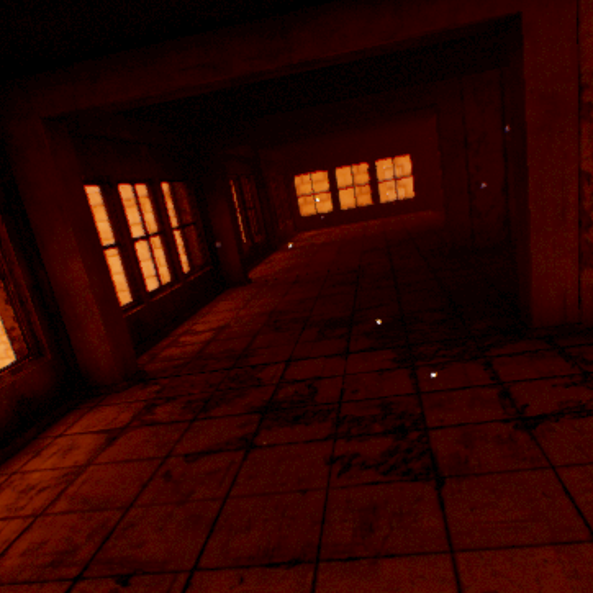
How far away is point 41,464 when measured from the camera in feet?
11.8

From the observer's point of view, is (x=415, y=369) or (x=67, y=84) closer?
(x=415, y=369)

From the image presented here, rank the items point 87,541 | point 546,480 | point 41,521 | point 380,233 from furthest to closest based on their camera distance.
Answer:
point 380,233 > point 41,521 > point 87,541 > point 546,480

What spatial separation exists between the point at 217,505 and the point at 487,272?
553cm

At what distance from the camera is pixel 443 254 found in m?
9.18

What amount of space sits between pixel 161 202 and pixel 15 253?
3503 mm

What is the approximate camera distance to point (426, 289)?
6780 millimetres

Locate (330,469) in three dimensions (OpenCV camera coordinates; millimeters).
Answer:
(188, 966, 2795)

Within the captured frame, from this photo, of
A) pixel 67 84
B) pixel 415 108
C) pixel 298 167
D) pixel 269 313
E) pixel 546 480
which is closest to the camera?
pixel 546 480

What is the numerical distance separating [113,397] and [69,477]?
4.91 ft

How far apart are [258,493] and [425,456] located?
3.05ft

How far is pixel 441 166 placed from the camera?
899 cm

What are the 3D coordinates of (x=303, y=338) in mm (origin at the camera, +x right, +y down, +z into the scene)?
(86, 470, 5549)

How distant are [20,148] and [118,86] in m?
0.99

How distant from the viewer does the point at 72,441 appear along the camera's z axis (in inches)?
154

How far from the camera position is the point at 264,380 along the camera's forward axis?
4.45 m

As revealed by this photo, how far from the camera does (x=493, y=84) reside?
8.55 m

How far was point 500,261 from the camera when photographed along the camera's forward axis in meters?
7.69

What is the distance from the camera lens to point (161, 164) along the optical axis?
8.13 m

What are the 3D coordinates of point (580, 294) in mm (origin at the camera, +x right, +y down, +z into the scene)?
(2299, -2, 4186)

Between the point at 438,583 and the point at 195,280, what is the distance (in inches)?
287

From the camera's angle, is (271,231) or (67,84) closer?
(67,84)

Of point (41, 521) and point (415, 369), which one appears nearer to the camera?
point (41, 521)
